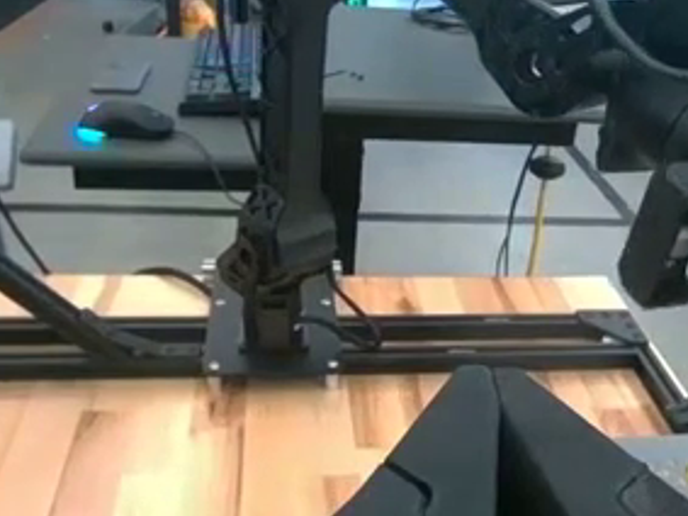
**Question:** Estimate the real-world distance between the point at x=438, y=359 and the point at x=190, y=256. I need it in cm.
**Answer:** 207.2

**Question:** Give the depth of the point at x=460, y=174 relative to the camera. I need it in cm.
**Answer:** 348.2

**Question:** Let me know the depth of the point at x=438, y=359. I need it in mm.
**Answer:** 770

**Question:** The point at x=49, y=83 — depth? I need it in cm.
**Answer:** 396.8

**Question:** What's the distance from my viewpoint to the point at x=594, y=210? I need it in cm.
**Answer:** 320.2

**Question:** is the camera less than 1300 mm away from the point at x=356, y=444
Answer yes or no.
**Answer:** Yes

